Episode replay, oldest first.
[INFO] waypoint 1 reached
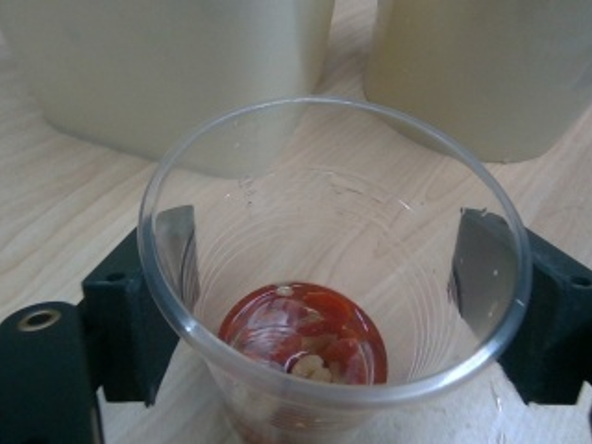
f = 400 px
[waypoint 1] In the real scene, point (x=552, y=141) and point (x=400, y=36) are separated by 11 centimeters, point to point.
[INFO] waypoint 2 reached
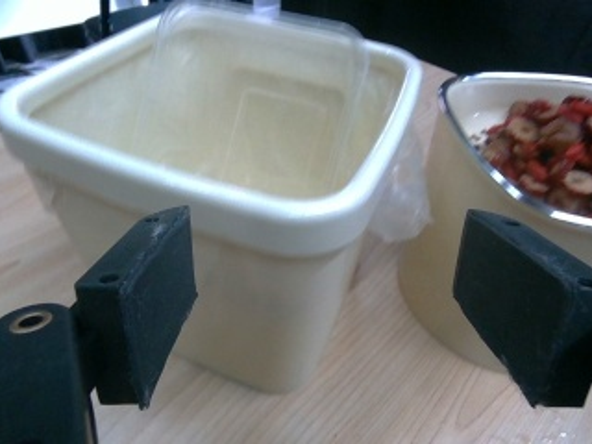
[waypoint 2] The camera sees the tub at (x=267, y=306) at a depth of 17 centimeters.
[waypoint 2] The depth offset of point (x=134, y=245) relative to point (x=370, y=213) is -7 centimeters.
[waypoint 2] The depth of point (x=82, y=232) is 18 centimeters.
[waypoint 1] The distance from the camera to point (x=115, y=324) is 7 centimeters.
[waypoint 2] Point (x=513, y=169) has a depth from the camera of 21 centimeters.
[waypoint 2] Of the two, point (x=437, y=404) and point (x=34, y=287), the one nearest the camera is point (x=437, y=404).
